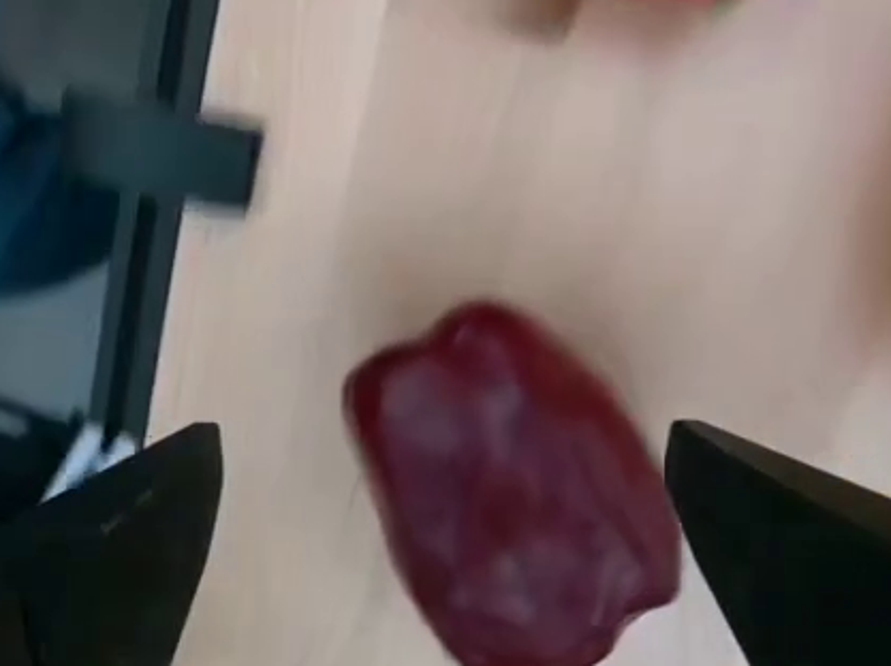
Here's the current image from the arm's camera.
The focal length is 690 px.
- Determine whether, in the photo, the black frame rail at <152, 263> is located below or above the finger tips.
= above
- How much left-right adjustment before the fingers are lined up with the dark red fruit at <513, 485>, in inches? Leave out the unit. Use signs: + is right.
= 0.7
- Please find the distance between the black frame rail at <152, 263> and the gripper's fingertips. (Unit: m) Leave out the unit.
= 0.126
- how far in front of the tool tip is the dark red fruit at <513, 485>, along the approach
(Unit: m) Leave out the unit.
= 0.028
